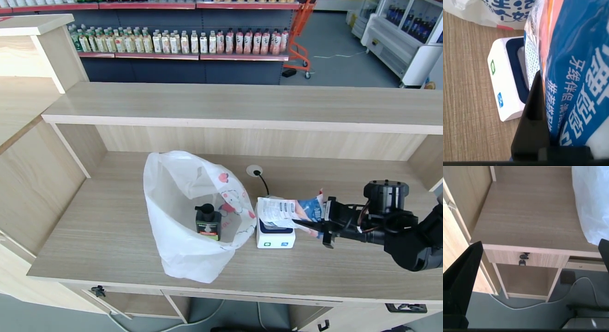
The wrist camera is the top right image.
Q1. depth of the scanner at column 503, row 87
Tell me briefly.
A1. Around 17.1 centimeters.

Q2. How far into the scene is pixel column 460, row 17, counting from the camera? Tell me briefly.
A2. The camera is 22.8 centimeters from pixel column 460, row 17.

Q3. How much distance separates the camera from pixel column 494, row 115? Tell me briefly.
A3. I'd estimate 19.9 centimeters.

